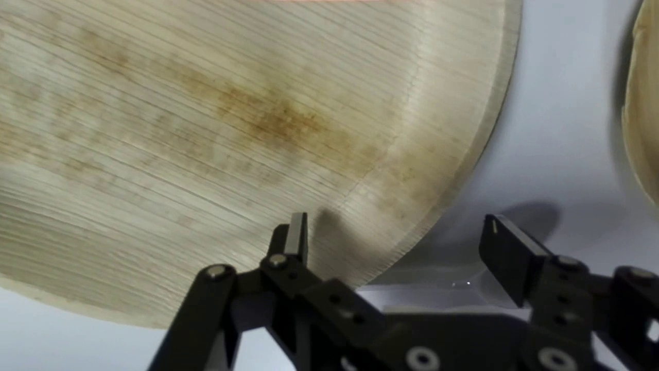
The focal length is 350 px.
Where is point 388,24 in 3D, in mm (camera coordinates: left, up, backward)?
(-27, 67, -147)

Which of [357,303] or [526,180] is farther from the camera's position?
[526,180]

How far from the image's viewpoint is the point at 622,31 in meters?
0.178

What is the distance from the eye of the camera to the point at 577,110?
191 millimetres

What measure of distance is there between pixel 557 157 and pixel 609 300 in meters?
0.110

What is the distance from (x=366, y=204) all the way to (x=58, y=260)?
0.492 feet

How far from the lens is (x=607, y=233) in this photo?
22.5cm

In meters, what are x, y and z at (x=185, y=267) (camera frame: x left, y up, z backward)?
(0.070, -0.042, -0.179)

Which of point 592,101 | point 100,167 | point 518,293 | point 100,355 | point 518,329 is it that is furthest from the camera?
point 100,355

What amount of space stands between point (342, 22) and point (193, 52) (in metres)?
0.063

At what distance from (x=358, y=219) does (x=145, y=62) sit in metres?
0.114

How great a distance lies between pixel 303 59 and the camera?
0.490 ft

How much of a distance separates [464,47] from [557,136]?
97 millimetres

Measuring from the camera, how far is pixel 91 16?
0.455ft

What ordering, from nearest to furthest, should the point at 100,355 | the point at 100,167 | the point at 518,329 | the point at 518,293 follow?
the point at 518,329 → the point at 518,293 → the point at 100,167 → the point at 100,355

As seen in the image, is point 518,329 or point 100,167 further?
point 100,167

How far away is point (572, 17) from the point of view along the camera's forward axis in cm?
17.3

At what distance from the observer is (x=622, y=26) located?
0.177 m

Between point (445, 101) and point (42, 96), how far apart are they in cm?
16.8

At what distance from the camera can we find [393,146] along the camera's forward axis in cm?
16.4

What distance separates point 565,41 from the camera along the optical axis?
17.7 cm

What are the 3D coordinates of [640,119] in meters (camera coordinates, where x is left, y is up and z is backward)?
(-0.173, 0.036, -0.193)

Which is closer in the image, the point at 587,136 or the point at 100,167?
the point at 100,167
